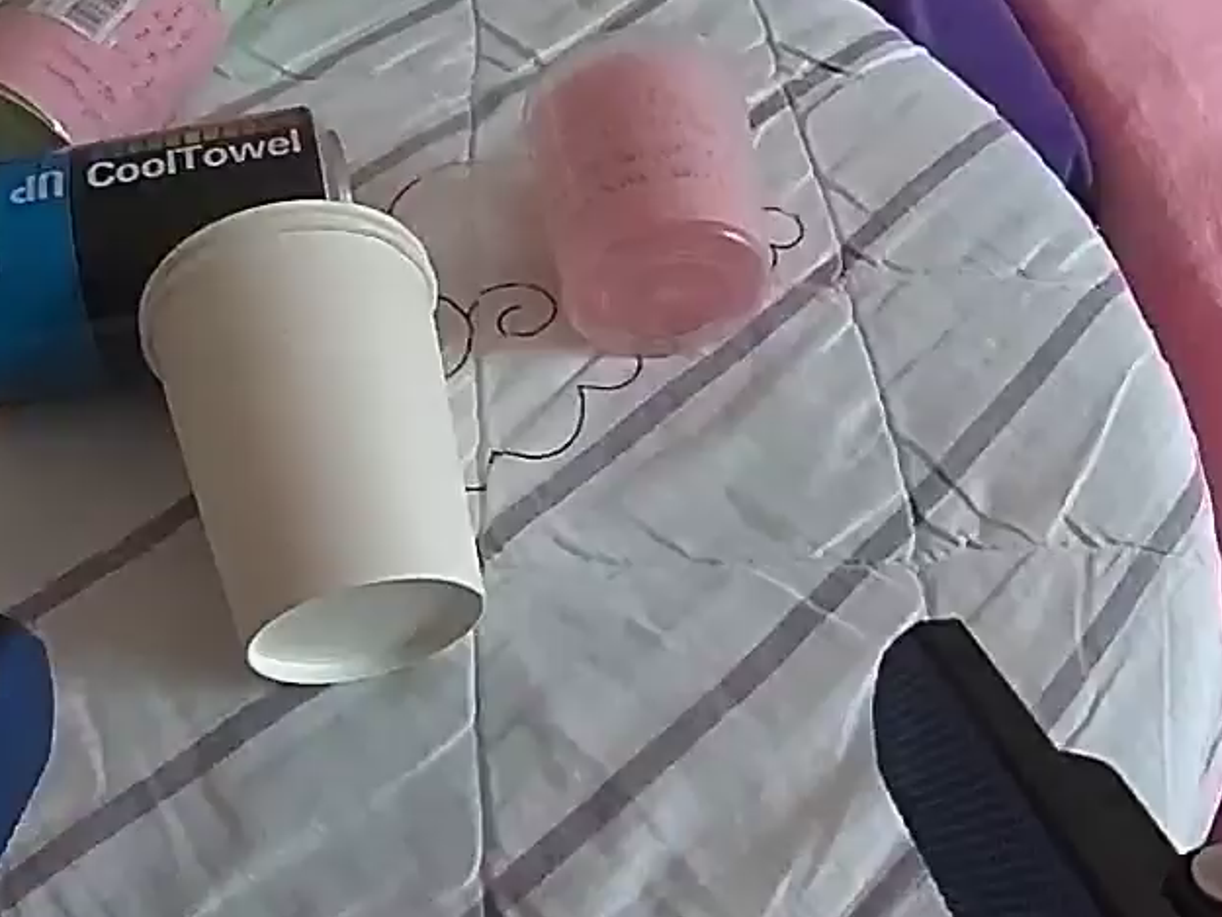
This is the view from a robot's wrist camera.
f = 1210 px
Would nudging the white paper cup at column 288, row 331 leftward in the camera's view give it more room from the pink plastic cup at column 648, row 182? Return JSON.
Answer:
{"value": "yes"}
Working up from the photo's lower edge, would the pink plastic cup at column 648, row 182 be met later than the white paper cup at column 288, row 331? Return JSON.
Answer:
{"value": "yes"}
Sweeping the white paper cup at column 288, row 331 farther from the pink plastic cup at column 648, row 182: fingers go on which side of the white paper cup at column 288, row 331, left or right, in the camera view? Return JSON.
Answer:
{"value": "right"}
